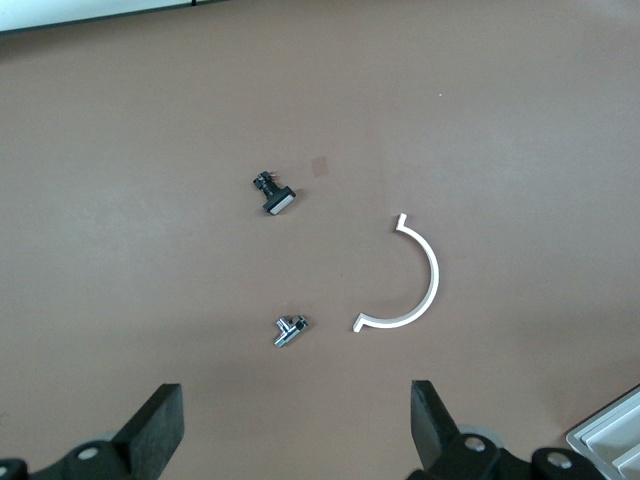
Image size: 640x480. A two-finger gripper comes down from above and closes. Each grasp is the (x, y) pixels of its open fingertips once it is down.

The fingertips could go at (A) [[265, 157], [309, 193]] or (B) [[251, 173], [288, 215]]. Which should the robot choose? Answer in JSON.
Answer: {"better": "B", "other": "misses"}

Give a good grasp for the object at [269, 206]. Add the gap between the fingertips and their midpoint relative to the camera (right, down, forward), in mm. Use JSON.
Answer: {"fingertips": [[260, 215], [291, 178]], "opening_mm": 75, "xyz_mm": [-74, -74, 606]}

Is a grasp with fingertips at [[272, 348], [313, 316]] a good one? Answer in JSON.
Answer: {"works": true}

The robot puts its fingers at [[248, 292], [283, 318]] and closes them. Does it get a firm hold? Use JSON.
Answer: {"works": false, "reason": "finger_hits_object"}

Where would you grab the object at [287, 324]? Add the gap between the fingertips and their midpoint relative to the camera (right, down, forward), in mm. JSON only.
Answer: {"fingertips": [[277, 312], [299, 341]], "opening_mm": 57, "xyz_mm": [-55, 130, 613]}

